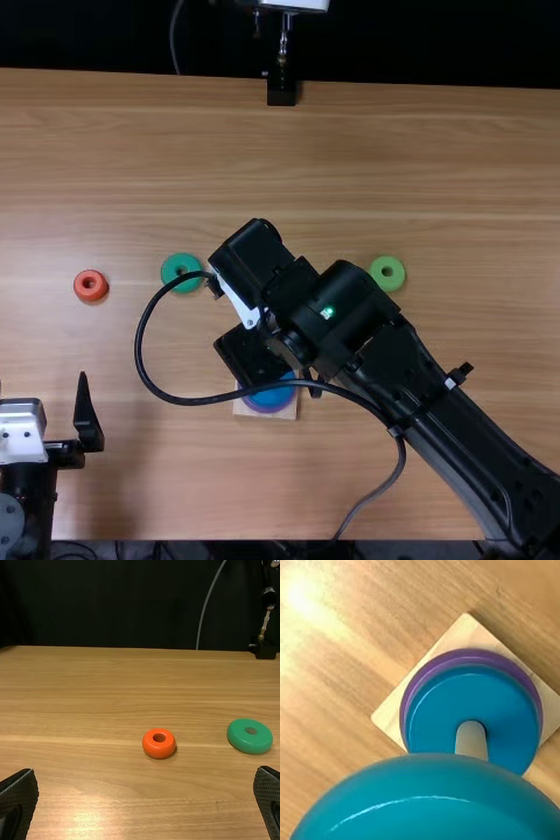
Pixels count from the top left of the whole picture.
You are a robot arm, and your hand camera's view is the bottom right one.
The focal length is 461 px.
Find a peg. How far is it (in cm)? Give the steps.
Location: (472, 740)
Endpoints: (456, 741), (486, 741)
Size in pixels = 486 - 456 = 30 px
Physical size ≈ 1.3 cm
Distance from the camera = focal length × physical size / size in pixels = 461 × 1.3 / 30 = 20.0 cm
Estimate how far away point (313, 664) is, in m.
0.28
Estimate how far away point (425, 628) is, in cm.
27.6
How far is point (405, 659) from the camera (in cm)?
28.0
